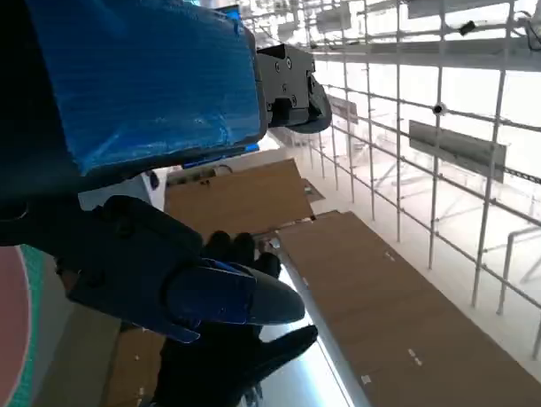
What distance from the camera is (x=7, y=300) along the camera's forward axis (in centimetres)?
28.7

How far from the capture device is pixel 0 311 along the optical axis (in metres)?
0.281

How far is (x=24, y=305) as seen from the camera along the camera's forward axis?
290 millimetres

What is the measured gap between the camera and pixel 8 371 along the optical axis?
10.01 inches

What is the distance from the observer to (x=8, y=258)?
297 mm
